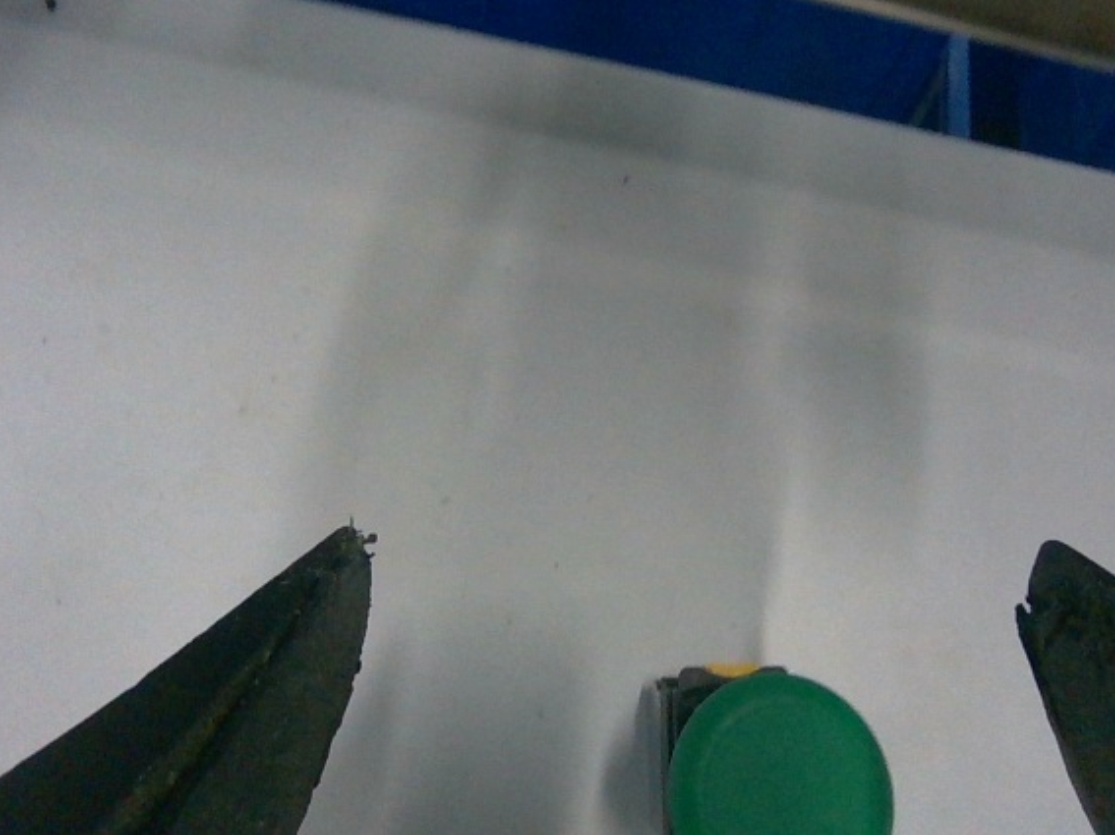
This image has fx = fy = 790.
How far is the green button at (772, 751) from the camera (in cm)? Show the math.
Actual span: about 3.1 cm
Endpoints: (673, 751), (881, 751)
Span in pixels = 881 - 673 = 208 px
Depth = focal length * actual span / span in pixels = 790 * 3.1 / 208 = 11.8 cm
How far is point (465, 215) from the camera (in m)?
0.26
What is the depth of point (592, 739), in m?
0.20
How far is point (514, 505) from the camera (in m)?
0.22
